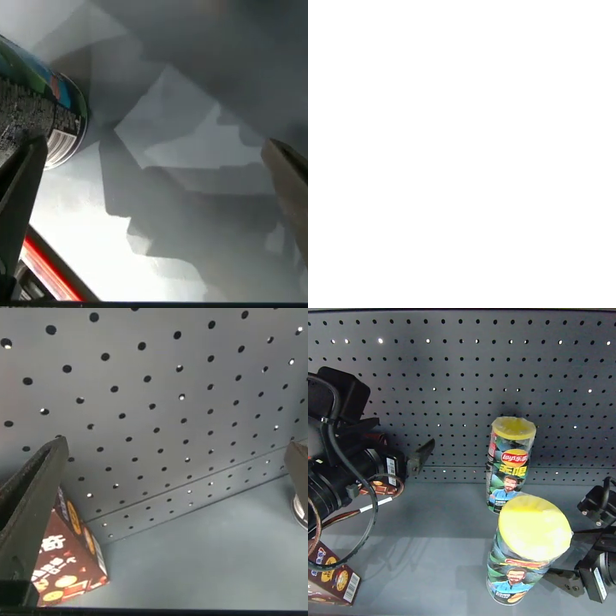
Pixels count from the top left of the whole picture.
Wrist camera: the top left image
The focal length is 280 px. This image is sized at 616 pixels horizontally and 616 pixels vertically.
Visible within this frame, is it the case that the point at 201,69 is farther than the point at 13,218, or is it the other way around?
the point at 201,69

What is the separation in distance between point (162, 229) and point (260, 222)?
60mm

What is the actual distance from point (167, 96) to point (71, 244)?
4.62 inches

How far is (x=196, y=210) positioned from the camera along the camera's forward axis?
18.0 cm

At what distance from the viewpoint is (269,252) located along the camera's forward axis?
17.3 cm

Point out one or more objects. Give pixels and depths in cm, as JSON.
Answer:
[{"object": "red strip", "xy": [41, 262], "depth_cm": 18.4}]

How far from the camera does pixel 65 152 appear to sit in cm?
17.0

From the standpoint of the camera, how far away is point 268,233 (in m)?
0.17

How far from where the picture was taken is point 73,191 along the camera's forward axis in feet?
0.62

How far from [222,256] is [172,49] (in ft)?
0.44

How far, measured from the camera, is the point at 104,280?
0.595 feet

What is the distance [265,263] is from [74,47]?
0.611ft

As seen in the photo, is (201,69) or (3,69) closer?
(3,69)

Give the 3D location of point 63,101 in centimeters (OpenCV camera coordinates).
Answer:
(-4.8, -2.8, 14.5)

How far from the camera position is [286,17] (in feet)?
0.57

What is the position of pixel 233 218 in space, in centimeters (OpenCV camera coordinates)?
(4.8, 4.0, 17.6)

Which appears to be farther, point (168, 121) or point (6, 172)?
point (168, 121)

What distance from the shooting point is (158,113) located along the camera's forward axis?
0.18m
